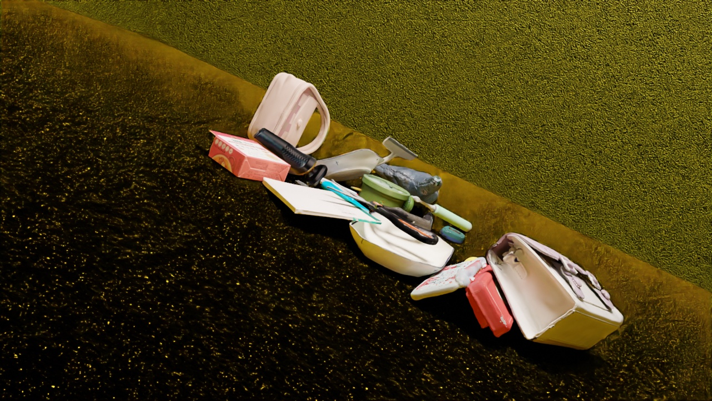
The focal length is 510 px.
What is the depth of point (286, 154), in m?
1.03
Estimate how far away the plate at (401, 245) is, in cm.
85.7
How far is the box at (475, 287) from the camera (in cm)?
73.3
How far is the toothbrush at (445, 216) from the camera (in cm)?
127.0
